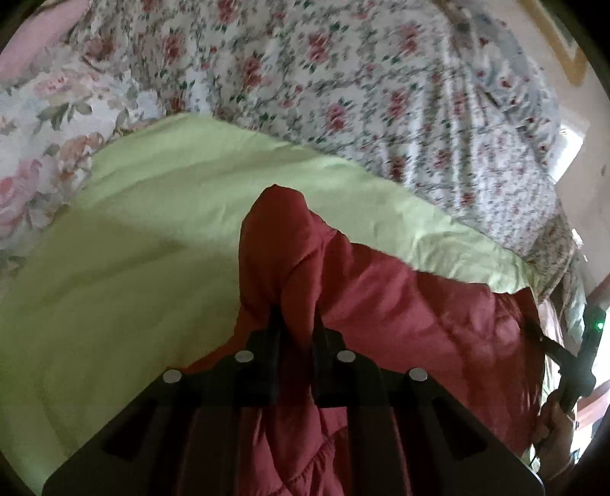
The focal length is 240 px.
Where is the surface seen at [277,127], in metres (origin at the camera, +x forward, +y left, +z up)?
(0.341, 0.027, 0.194)

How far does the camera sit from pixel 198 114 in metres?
0.305

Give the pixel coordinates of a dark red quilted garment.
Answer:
(400,313)

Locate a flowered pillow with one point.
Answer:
(38,134)

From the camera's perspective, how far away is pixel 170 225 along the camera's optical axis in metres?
0.228

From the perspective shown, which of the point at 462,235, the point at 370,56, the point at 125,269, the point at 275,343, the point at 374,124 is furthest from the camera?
the point at 462,235

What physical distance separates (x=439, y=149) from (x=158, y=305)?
0.477 metres

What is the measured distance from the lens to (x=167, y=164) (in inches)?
10.13

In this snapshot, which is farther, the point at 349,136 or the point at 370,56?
the point at 349,136

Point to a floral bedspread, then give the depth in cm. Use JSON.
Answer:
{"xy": [343, 76], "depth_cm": 26.5}

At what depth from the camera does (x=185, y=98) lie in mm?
288

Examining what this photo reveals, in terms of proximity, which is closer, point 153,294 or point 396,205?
point 153,294

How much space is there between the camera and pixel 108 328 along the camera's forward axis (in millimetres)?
152

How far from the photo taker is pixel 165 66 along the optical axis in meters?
0.241

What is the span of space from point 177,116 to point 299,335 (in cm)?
36.1

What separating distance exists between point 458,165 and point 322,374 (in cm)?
47.0

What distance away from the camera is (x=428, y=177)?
39.2 centimetres

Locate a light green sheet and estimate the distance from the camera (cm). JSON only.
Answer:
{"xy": [134, 248], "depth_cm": 20.1}

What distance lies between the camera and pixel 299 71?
0.867 feet

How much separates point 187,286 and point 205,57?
0.320 m

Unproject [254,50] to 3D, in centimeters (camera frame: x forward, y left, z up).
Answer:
(23.9, 5.5, 27.8)
